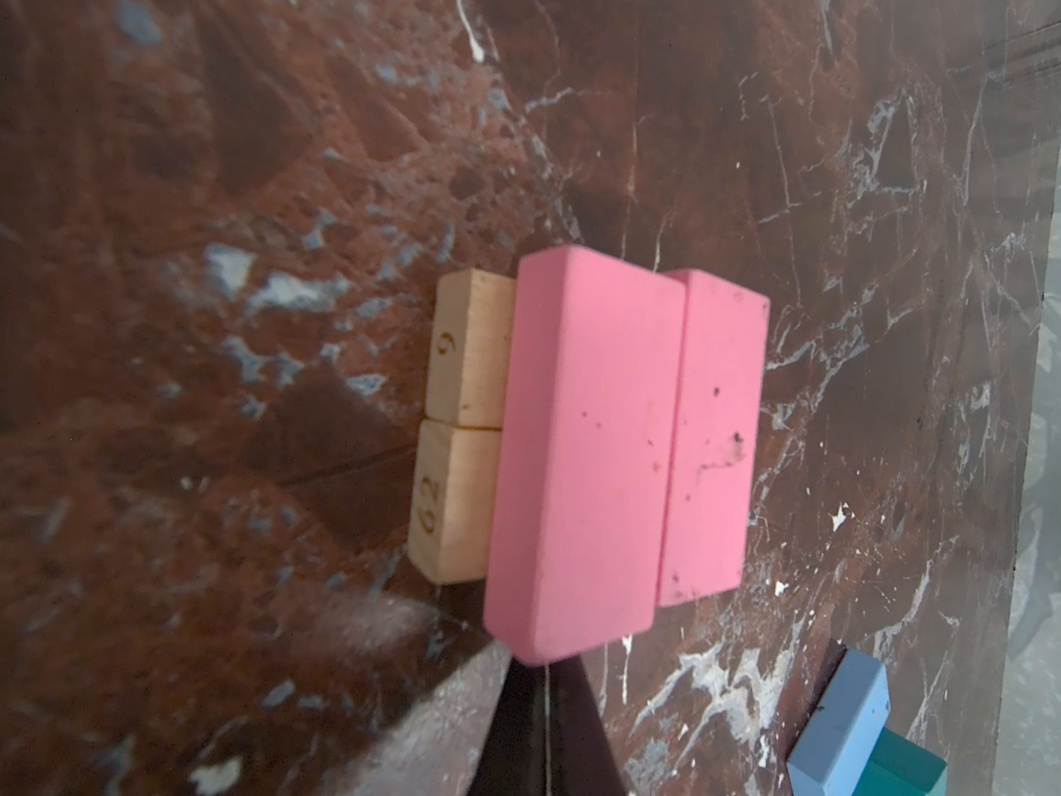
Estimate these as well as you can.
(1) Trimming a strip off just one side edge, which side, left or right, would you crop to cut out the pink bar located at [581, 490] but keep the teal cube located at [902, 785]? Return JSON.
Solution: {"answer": "left"}
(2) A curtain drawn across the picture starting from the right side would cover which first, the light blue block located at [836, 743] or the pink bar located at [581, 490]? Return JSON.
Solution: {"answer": "the light blue block"}
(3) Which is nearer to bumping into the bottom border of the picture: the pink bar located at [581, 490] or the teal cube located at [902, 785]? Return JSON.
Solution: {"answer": "the teal cube"}
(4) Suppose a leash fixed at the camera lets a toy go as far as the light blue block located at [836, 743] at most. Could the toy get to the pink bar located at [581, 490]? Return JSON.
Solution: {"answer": "yes"}
